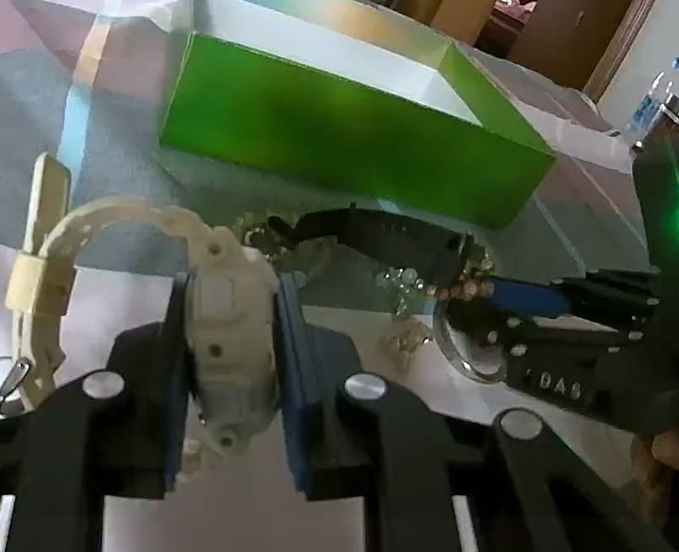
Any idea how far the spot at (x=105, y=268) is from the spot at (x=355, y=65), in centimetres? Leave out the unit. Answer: 35.1
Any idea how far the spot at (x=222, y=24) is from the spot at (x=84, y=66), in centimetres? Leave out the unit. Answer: 15.6
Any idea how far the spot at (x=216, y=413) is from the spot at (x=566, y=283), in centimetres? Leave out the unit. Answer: 23.6
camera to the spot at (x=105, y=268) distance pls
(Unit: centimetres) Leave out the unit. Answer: 20.1
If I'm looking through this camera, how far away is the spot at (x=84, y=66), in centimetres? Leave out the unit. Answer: 28.9
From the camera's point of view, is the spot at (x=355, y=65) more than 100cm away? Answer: No.
